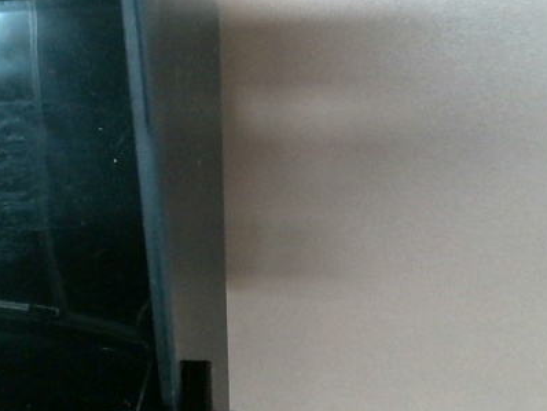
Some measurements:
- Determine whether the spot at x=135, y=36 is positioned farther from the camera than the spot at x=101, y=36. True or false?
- false
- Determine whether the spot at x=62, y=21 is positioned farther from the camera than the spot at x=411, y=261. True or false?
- false
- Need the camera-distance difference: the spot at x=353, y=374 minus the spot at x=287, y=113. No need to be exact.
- 41 mm
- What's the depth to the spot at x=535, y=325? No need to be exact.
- 264 mm
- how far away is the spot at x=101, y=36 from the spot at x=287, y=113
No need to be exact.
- 90 mm
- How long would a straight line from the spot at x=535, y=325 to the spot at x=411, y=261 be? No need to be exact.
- 64 mm
